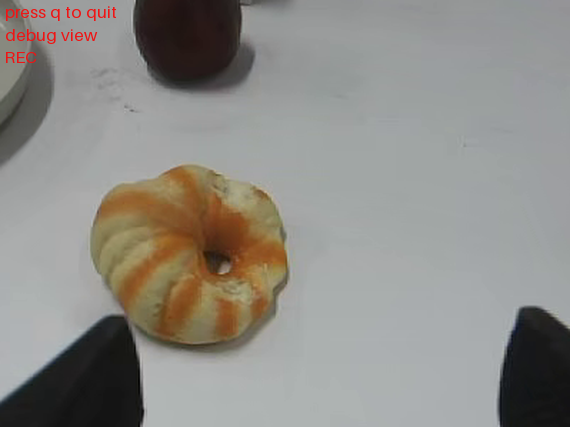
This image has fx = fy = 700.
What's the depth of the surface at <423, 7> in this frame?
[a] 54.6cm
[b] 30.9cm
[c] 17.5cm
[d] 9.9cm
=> [a] 54.6cm
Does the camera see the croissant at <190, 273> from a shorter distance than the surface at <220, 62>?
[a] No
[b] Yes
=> [b] Yes
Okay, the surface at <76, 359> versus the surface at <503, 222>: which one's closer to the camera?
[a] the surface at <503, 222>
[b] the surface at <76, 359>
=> [b] the surface at <76, 359>
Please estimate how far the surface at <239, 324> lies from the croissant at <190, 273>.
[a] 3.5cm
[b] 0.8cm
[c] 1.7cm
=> [a] 3.5cm
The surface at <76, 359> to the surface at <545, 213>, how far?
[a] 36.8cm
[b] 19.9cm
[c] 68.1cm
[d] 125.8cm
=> [a] 36.8cm
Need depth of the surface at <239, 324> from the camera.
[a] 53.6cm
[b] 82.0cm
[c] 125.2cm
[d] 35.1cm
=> [d] 35.1cm
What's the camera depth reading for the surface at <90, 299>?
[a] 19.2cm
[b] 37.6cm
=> [b] 37.6cm
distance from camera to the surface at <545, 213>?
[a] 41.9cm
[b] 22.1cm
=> [a] 41.9cm
